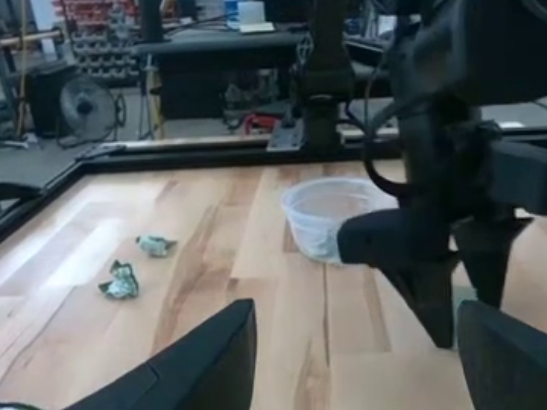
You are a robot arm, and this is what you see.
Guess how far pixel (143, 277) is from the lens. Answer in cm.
46.6
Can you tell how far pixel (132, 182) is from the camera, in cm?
71.1
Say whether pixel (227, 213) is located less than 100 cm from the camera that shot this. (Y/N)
Y
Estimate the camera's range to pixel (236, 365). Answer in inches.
3.3
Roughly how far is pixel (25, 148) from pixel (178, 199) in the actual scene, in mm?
3665
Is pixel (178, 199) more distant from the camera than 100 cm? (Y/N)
N
